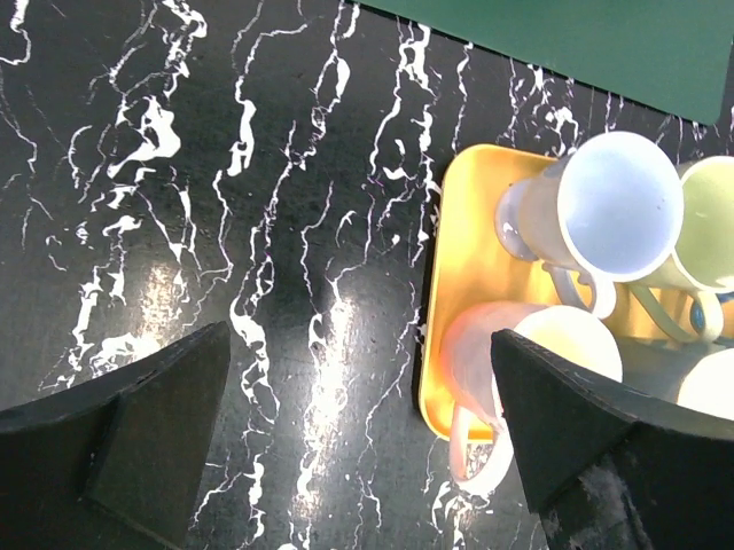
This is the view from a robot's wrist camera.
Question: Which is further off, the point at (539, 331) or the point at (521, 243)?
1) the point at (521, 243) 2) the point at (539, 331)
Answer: 1) the point at (521, 243)

